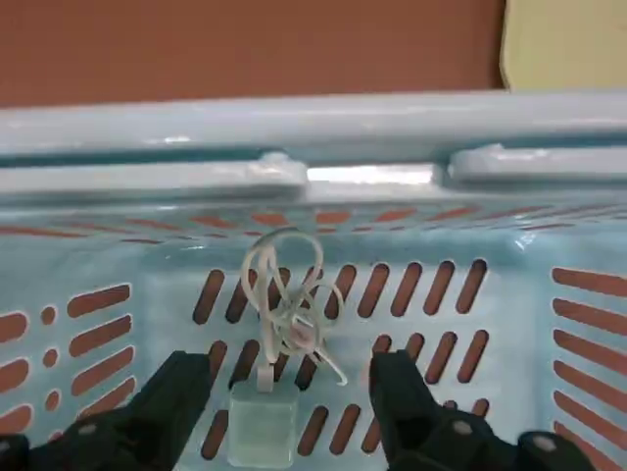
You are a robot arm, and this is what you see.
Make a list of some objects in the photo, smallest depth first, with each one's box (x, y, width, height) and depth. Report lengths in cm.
1. yellow object: [501, 0, 126, 90], 24.4 cm
2. light blue plastic basket: [0, 93, 627, 378], 24.7 cm

